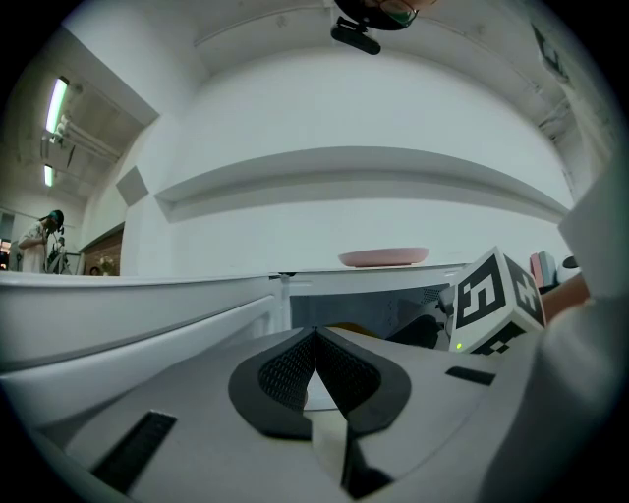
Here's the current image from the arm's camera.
Of the spot at column 430, row 277 and the spot at column 314, row 195, which has the smaller depth? Answer: The spot at column 430, row 277.
Report the depth value at the spot at column 341, row 213. Measure in centimeters. Answer: Approx. 64.5 centimeters.
The spot at column 230, row 169 or the spot at column 213, row 272, which one's closer? Answer: The spot at column 230, row 169.
So how far away from us is the spot at column 217, row 241 in this picture in centimeters? Answer: Approx. 70.4 centimeters.
the depth at the spot at column 231, row 332 in centimeters? Answer: Approx. 8.6 centimeters.
Give me the direct distance from the spot at column 430, row 277 to the spot at column 231, row 332. Measure in centimeters. Answer: Approx. 27.9 centimeters.
Distance between the spot at column 217, row 241 and the spot at column 230, row 169 please
Measure in centimeters. Answer: Approx. 36.9 centimeters.
